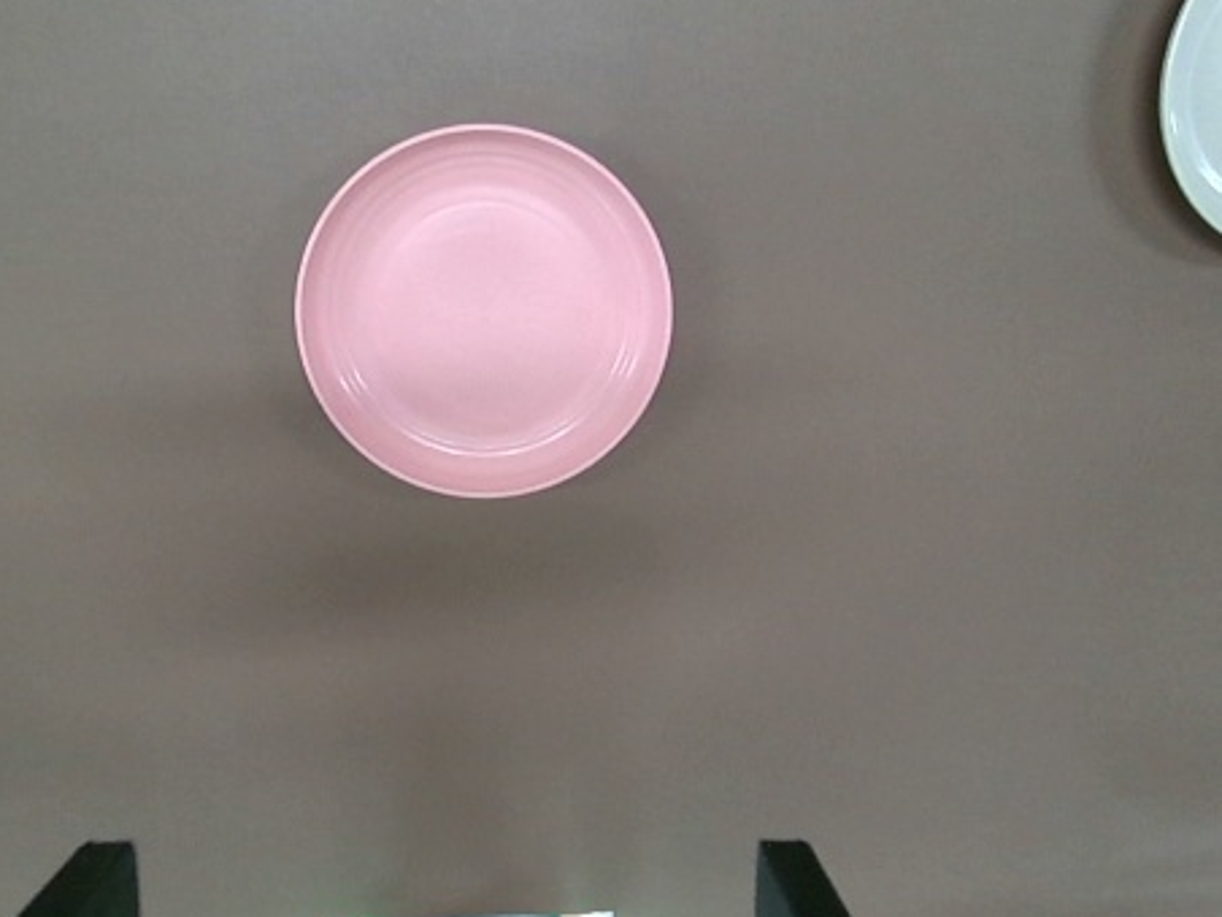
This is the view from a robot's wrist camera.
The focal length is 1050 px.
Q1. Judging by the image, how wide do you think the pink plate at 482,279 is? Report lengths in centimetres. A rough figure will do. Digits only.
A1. 20

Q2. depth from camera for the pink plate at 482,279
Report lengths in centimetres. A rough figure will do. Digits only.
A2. 57

